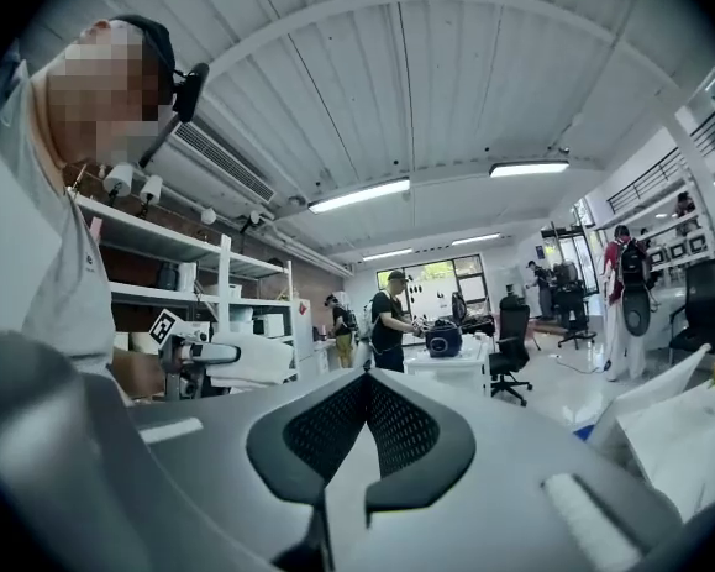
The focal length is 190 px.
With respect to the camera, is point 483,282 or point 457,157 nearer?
point 457,157

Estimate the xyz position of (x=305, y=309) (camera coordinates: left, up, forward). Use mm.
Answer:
(764, -347, 2705)

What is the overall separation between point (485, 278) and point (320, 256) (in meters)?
4.287

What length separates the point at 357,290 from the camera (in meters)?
5.146

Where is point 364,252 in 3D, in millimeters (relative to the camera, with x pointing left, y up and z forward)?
(-182, 838, 4614)

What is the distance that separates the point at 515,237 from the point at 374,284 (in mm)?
4226

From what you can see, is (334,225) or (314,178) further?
(334,225)

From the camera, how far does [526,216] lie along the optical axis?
309.4cm

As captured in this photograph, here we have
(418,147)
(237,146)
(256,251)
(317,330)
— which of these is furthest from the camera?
(317,330)

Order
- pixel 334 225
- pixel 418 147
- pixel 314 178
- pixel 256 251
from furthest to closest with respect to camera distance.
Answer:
1. pixel 334 225
2. pixel 256 251
3. pixel 314 178
4. pixel 418 147

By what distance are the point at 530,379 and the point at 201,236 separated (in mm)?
3890

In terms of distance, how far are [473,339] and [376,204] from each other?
237.8 cm

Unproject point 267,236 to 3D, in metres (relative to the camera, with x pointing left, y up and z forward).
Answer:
(1.351, 0.727, 2.602)

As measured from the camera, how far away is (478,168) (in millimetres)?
1839

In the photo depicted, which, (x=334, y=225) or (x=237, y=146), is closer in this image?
(x=237, y=146)

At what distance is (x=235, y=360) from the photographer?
0.251m

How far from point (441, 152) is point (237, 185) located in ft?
7.759

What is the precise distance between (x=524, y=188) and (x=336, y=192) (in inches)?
127.04

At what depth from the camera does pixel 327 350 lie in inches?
131.35

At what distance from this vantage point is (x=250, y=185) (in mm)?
1694

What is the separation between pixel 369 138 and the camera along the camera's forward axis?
5.242 ft

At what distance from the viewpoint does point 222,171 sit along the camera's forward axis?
1.378 m

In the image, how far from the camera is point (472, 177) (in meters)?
1.885
